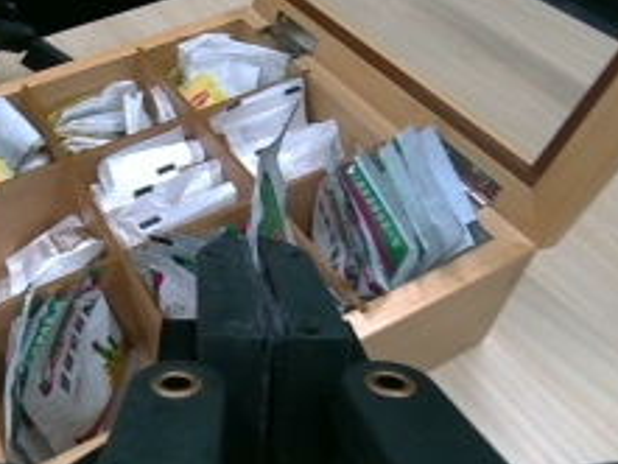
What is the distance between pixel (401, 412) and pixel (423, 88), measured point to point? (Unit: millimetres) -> 262 mm
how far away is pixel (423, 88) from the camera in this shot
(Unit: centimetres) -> 31.0 cm
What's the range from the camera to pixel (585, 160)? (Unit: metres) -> 0.253 m
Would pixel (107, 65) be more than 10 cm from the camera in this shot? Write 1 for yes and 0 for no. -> 1
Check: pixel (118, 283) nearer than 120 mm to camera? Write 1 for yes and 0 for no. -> 0
